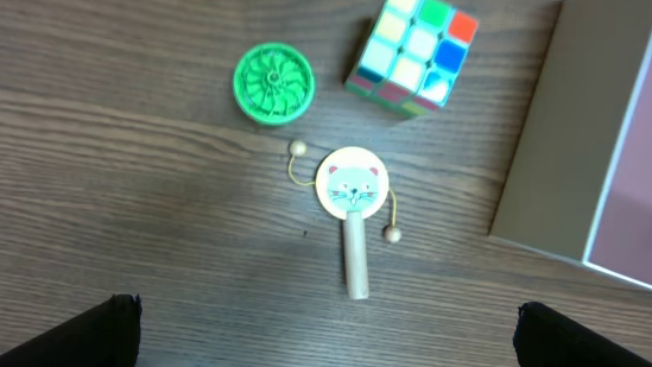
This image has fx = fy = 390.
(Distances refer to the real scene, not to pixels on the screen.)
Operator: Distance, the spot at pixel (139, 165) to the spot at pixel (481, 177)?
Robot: 24 centimeters
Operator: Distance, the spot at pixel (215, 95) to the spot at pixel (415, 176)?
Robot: 15 centimeters
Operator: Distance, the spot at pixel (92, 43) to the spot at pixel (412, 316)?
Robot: 29 centimeters
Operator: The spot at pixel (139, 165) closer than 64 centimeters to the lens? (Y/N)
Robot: Y
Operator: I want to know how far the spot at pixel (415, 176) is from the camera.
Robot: 28 centimeters
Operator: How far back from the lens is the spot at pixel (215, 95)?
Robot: 26 centimeters
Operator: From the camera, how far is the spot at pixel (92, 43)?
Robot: 25 centimeters
